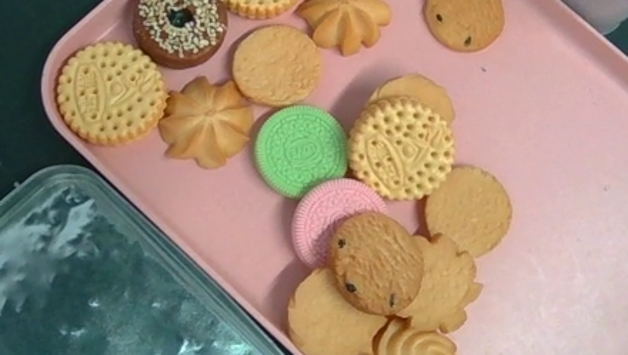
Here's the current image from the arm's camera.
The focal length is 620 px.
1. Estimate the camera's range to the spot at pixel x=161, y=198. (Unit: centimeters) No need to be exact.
About 28 centimeters from the camera.
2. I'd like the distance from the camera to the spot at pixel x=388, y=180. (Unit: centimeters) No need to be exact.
About 28 centimeters.
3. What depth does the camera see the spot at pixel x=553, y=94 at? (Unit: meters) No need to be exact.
That's 0.32 meters.
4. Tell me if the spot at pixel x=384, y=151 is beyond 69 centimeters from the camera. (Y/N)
N
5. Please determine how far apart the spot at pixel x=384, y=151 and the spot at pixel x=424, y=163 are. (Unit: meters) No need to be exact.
They're about 0.02 meters apart.
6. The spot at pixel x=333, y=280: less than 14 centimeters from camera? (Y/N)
N
